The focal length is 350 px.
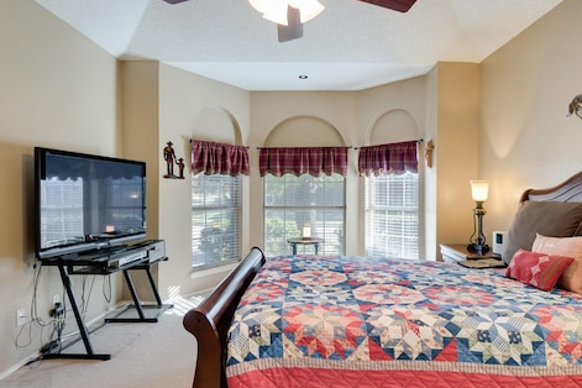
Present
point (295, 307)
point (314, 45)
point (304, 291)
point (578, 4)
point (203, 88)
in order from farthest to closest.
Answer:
point (203, 88), point (314, 45), point (578, 4), point (304, 291), point (295, 307)

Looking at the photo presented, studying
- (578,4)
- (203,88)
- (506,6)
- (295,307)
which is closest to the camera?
(295,307)

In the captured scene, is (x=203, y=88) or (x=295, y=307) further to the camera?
(x=203, y=88)

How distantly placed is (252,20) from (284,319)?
9.79 feet

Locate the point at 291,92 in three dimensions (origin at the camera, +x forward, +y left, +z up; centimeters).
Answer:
(488, -1, 142)

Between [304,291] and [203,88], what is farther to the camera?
[203,88]

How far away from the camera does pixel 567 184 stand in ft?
7.95

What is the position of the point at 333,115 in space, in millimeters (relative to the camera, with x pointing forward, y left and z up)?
(4853, -594, 1093)

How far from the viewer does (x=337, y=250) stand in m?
4.95

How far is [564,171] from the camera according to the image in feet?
8.35

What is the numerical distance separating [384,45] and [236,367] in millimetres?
3354

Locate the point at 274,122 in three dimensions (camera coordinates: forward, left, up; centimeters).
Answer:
(493, 21, 100)

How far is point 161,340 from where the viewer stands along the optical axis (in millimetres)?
3046

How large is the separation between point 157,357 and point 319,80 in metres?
3.46

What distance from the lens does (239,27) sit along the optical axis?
3.50 m

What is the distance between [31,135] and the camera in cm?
272

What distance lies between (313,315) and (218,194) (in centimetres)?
343

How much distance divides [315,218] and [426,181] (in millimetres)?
1641

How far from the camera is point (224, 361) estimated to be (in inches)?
57.3

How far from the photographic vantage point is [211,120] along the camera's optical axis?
15.1ft

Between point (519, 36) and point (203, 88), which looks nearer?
point (519, 36)

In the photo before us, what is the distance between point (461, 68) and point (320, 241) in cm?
259

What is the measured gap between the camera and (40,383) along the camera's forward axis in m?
2.42
